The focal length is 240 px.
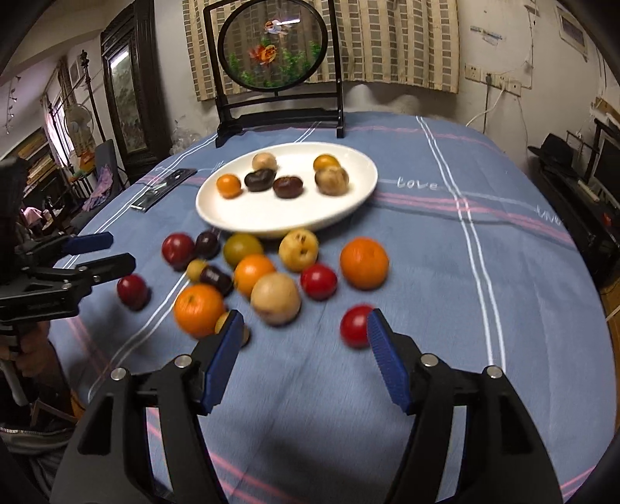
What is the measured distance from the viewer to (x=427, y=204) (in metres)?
0.281

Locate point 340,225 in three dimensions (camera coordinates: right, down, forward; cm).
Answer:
(3.9, -3.2, 27.3)

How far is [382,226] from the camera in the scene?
263mm

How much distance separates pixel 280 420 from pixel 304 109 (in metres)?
0.658

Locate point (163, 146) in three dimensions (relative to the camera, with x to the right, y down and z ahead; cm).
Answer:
(-101.9, -75.5, 134.6)

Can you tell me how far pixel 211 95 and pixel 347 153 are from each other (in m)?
1.284

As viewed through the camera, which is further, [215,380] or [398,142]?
[398,142]

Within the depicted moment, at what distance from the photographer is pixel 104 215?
1.242 feet

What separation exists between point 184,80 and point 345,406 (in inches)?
70.92

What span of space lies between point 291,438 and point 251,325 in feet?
0.326

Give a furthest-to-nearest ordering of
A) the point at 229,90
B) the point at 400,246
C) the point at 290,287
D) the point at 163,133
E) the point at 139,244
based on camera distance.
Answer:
the point at 163,133 → the point at 229,90 → the point at 139,244 → the point at 400,246 → the point at 290,287

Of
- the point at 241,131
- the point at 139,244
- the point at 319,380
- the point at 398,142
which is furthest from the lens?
the point at 241,131

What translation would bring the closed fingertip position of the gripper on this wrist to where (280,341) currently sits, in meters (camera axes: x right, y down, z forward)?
(-0.022, 0.033, 0.048)

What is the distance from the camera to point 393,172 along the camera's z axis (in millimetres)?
350

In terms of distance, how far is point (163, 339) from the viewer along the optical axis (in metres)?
0.182

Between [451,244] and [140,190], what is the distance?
593 millimetres

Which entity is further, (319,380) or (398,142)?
(398,142)

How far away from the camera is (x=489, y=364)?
13.0 cm

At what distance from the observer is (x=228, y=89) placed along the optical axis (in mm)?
1063

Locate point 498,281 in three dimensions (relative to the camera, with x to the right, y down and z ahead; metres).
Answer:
(0.194, 0.029, 0.184)

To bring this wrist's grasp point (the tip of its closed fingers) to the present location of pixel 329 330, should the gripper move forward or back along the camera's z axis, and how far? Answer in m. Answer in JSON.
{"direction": "forward", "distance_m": 0.052}

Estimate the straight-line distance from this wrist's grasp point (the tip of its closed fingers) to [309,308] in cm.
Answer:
7.0

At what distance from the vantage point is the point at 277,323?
0.621 ft

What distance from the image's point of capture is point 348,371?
6.05 inches

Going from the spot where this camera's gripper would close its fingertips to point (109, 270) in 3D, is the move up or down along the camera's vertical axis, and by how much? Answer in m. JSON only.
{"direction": "up", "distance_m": 0.024}

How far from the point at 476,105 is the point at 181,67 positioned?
5.762 feet

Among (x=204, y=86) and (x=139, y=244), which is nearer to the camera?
(x=139, y=244)
